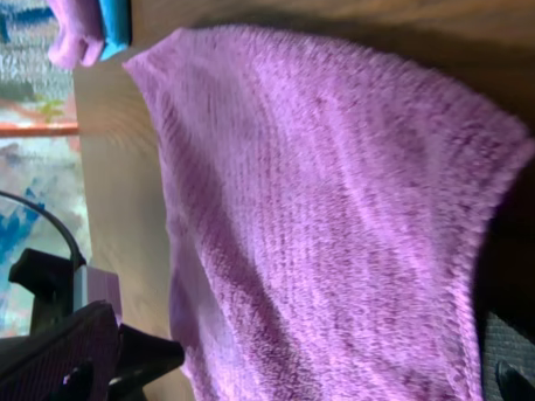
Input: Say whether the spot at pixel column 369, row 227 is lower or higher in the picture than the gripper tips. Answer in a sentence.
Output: In the picture, the spot at pixel column 369, row 227 appears higher than the gripper tips.
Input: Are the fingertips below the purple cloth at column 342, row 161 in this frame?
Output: Yes.
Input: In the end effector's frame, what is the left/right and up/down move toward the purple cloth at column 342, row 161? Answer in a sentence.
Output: Shift it 0.018 meters to the right and 0.025 meters up.
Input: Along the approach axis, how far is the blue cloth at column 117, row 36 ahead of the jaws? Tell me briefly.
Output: 0.330 meters in the pointing direction.
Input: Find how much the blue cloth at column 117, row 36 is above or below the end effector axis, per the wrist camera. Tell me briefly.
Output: 0.053 meters up in the wrist view.
